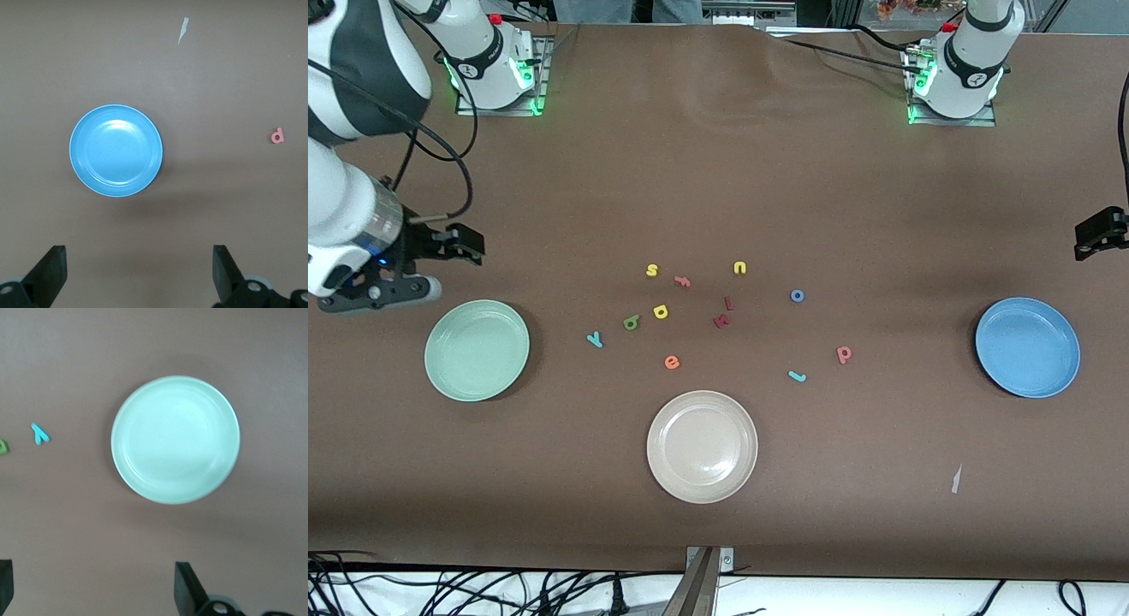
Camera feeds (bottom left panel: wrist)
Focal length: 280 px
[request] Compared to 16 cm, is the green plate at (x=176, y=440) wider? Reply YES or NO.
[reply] YES
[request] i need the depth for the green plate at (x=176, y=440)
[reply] Looks like 44.7 cm.
